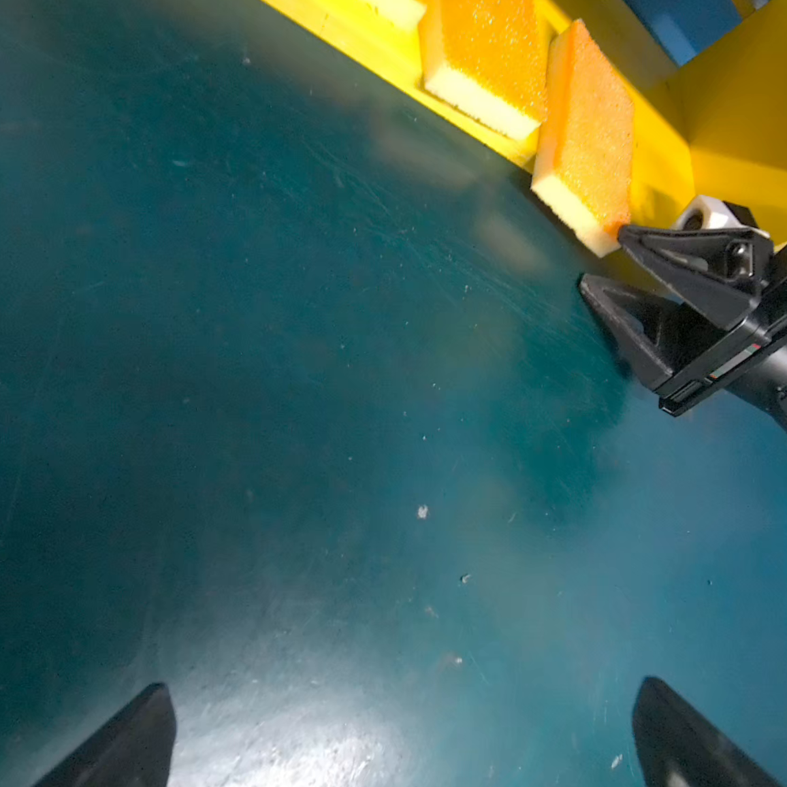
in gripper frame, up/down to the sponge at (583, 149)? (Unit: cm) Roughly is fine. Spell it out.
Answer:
up ten centimetres
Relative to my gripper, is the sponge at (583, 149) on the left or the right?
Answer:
right
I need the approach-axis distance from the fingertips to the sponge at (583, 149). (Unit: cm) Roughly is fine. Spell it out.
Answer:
twenty-four centimetres
